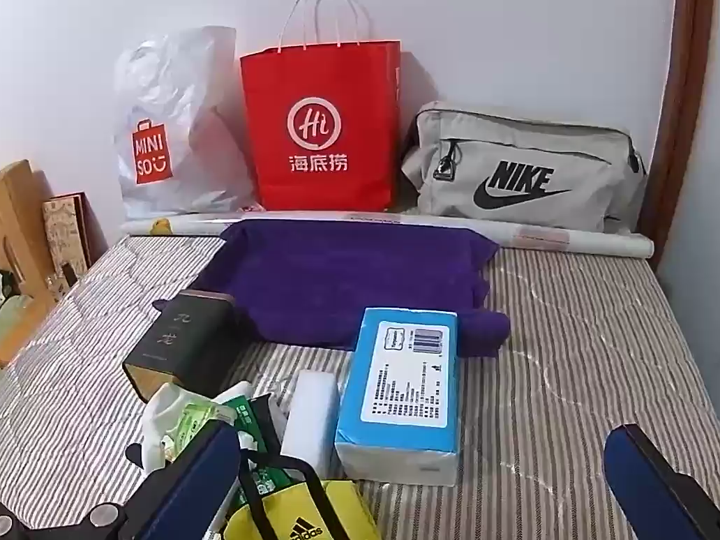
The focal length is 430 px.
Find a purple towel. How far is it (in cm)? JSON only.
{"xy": [345, 274], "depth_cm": 54.8}
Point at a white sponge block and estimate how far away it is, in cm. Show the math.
Location: (311, 409)
Edges: (286, 423), (335, 424)
Size in pixels = √((335 − 286)² + (424 − 423)²) = 49 px
Actual size ≈ 3.7 cm
Distance from the camera = focal length × actual size ÷ size in pixels = 430 × 3.7 ÷ 49 = 32.5 cm
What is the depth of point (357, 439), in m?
0.293
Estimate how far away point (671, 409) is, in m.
0.386
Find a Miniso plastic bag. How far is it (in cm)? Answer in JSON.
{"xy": [170, 133], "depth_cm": 54.3}
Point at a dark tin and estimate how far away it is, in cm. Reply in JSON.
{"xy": [183, 340], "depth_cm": 35.9}
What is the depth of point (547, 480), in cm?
33.0
